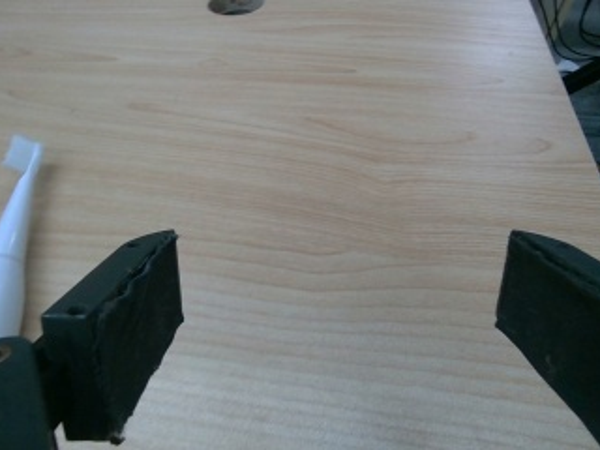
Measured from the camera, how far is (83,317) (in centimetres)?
6.1

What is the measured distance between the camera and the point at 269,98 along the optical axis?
0.267 metres

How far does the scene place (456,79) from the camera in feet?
0.904

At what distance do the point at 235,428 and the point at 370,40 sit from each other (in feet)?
0.929

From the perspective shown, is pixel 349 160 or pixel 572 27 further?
pixel 572 27

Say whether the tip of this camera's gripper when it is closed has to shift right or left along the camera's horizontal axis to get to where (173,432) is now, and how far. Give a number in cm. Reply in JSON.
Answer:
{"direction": "left", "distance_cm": 5.4}

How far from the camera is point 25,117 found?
10.33 inches

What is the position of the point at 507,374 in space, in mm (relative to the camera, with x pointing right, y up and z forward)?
(77, -56, 151)

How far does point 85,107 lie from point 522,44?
1.034 ft

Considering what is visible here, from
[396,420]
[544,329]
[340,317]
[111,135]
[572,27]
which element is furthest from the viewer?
[572,27]

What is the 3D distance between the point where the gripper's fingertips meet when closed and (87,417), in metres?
0.069

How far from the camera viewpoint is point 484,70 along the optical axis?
281 millimetres

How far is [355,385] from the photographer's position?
5.91 inches

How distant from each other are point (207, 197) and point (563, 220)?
0.582ft

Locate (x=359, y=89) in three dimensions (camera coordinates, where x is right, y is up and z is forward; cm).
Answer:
(3.9, 9.1, 27.1)

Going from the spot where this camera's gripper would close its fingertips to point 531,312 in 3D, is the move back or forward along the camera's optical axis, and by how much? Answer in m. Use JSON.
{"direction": "back", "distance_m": 0.029}

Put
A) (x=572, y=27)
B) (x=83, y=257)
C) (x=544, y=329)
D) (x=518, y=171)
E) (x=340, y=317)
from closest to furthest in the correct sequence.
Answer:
(x=544, y=329), (x=340, y=317), (x=83, y=257), (x=518, y=171), (x=572, y=27)

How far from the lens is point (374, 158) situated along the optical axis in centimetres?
22.8

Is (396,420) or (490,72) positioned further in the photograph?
(490,72)

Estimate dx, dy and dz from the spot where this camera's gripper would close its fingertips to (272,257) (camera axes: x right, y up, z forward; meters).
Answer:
(-0.022, -0.009, 0.075)

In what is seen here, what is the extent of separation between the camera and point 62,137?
248 millimetres

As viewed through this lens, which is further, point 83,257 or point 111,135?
point 111,135

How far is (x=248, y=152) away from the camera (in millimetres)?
234

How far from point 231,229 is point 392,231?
0.078 metres

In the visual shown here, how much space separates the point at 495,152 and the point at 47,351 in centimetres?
23.1

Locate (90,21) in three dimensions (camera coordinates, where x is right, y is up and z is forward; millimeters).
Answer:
(-177, 173, 344)

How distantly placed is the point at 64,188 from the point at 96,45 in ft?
0.520
